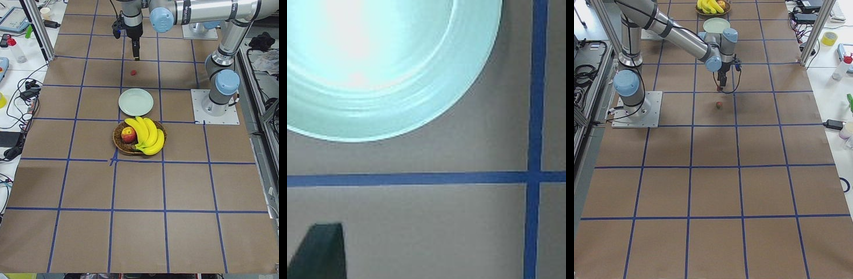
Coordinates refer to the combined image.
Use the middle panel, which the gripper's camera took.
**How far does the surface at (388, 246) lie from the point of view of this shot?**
19.6 inches

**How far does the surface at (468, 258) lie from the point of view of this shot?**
19.7 inches

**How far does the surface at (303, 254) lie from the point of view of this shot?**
5.2 inches

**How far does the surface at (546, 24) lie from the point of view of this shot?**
16.2 inches

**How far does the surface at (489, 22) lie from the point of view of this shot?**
15.5 inches

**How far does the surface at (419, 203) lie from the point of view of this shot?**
18.9 inches

